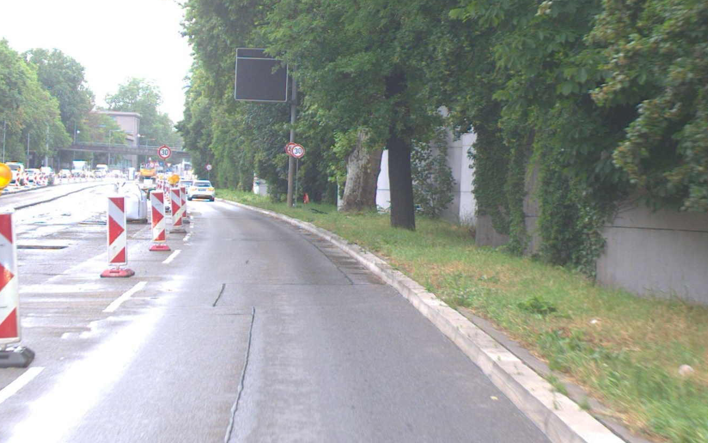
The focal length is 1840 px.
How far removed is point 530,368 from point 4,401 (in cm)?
394

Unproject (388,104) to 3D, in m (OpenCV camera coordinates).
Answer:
(0.92, -3.07, 48.87)

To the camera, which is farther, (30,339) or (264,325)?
(264,325)

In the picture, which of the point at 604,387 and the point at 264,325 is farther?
the point at 264,325

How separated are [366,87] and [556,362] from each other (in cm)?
3459

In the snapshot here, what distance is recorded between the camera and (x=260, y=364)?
1518cm

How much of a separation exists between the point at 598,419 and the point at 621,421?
17cm

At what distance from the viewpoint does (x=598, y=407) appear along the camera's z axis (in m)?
11.2

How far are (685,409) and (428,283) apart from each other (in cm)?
1399

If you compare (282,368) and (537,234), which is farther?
(537,234)

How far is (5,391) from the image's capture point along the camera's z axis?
13.2 metres

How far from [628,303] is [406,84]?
3022 cm

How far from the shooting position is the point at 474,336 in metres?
16.6

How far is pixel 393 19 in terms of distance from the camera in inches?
1922

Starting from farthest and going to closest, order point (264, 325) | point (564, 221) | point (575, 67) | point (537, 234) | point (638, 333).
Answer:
1. point (537, 234)
2. point (564, 221)
3. point (575, 67)
4. point (264, 325)
5. point (638, 333)

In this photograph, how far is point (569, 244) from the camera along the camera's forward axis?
33.7 metres

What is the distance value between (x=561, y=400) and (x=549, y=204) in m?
27.1

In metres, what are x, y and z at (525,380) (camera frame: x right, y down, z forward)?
(1.21, 1.12, 13.01)

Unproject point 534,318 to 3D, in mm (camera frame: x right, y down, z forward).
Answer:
(1771, 946, 18055)

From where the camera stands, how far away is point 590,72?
71.5 feet

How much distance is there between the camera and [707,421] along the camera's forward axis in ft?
33.8

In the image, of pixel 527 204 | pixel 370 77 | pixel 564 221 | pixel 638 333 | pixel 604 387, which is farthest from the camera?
pixel 370 77

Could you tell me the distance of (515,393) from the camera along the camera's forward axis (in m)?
13.3
